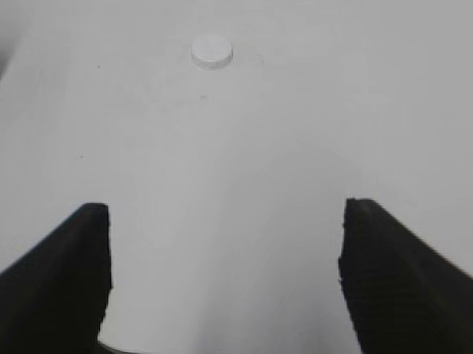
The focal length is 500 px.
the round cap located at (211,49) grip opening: 3.9 centimetres.
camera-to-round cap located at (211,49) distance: 49.2 centimetres.
